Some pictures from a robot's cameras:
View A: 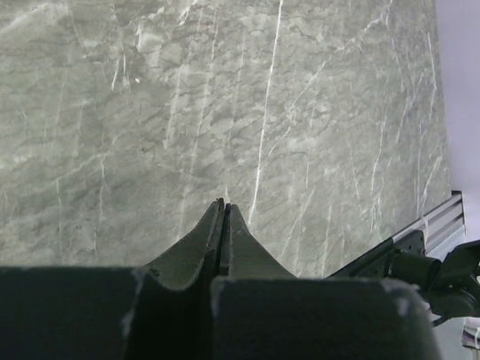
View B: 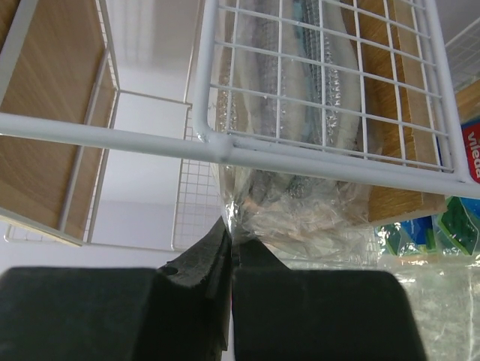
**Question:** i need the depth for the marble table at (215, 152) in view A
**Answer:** 12.9in.

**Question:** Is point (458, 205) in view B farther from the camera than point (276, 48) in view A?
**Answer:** No.

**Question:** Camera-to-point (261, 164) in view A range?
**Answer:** 14.3in.

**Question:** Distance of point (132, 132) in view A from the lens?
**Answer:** 10.9in.

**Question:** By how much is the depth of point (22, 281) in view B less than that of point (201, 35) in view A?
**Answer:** 11.1in.

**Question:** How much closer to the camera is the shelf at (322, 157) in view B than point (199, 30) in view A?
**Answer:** 9.4in.

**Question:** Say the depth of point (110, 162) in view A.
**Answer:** 10.6in.

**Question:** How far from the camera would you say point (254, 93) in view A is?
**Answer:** 14.0in.

